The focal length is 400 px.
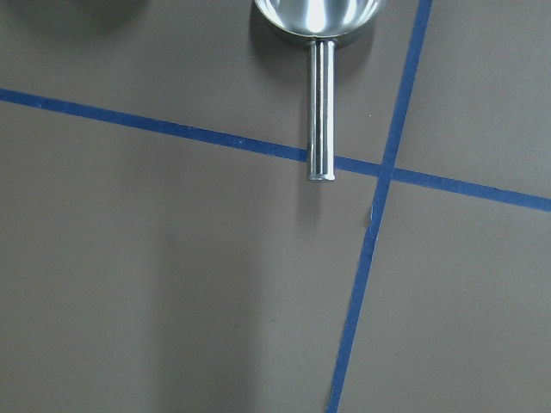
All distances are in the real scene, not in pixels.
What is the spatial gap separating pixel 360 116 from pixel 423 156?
58mm

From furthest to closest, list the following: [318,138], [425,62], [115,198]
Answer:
[115,198]
[425,62]
[318,138]

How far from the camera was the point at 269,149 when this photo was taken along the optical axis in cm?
32.0

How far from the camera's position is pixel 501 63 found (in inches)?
12.01

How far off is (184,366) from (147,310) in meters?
0.057

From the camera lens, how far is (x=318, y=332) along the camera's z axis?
12.94 inches

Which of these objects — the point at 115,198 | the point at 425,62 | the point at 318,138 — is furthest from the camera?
the point at 115,198

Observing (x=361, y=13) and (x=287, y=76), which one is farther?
(x=287, y=76)

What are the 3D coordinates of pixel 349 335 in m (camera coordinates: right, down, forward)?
(0.060, 0.107, 0.327)

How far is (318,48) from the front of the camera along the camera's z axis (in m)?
0.268

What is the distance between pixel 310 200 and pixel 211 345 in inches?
5.81

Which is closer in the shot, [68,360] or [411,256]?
[411,256]

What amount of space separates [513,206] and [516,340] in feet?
0.357

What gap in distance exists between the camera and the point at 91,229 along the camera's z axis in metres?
0.334

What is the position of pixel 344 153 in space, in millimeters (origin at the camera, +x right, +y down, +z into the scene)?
(54, -41, 317)

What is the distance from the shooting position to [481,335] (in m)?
0.321

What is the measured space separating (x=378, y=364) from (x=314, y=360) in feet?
0.171

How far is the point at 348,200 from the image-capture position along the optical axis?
32.0cm

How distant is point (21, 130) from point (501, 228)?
1.311 ft

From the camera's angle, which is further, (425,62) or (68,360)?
(68,360)

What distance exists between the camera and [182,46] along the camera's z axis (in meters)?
0.318

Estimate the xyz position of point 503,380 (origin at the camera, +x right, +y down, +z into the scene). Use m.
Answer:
(0.184, 0.143, 0.323)

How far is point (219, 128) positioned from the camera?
0.322 metres
